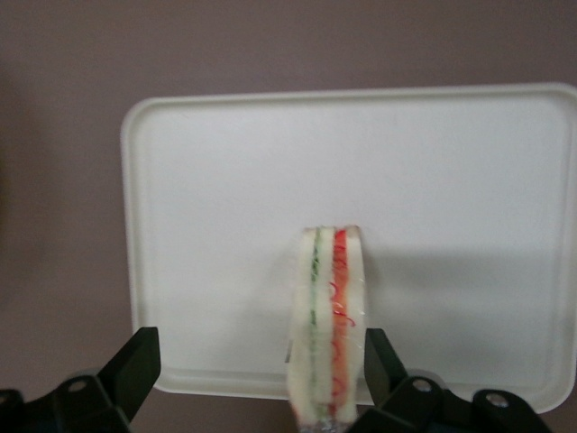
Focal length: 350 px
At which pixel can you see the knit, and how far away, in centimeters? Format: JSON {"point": null, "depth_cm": null}
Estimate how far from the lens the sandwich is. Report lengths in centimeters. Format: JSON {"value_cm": 24.3}
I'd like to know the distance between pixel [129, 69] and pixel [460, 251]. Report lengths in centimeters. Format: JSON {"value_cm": 32.8}
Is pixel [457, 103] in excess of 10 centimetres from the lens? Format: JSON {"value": true}
